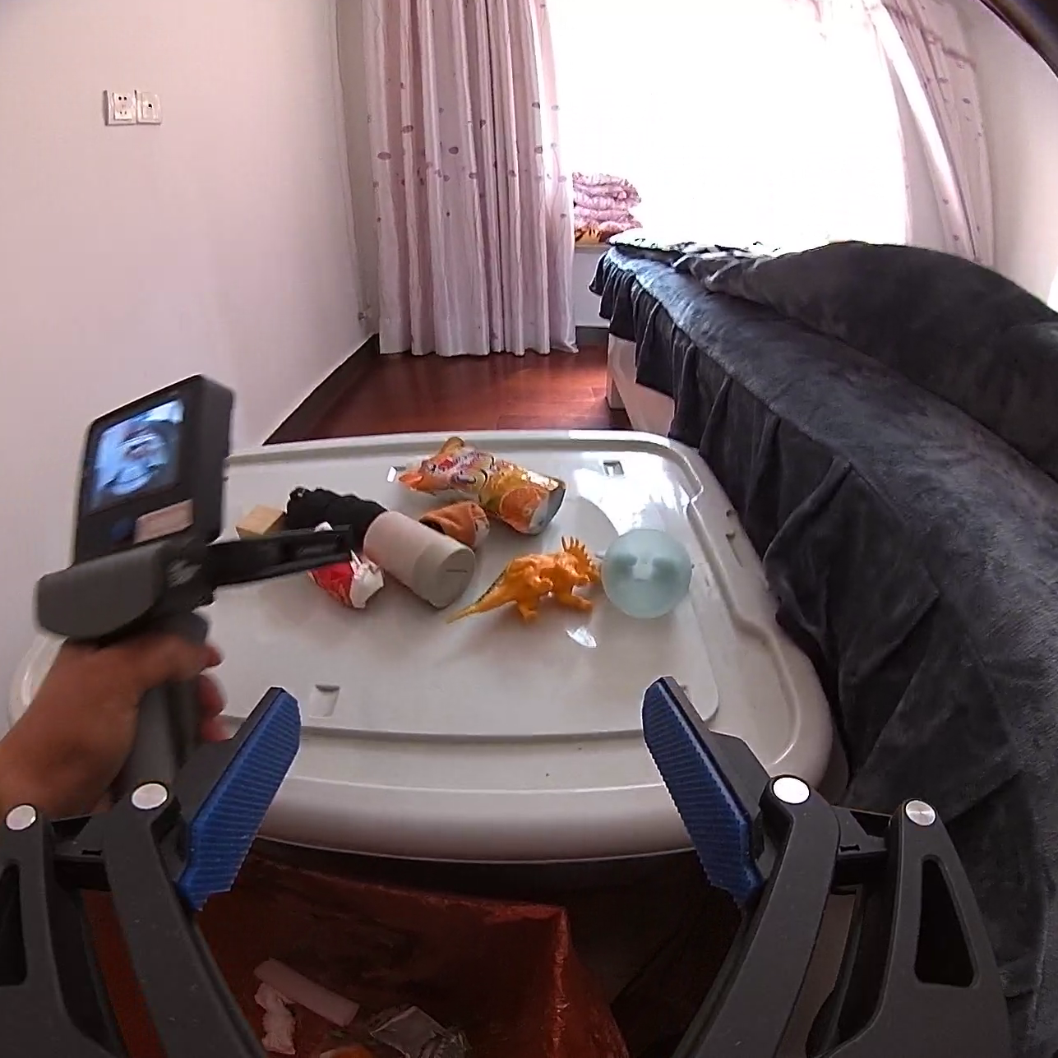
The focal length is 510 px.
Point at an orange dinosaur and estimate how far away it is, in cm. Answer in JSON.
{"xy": [533, 577], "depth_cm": 34.0}
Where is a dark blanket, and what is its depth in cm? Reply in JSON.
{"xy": [870, 384], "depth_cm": 31.6}
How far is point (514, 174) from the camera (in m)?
1.461
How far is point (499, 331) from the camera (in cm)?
190.4
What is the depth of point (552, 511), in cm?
43.6
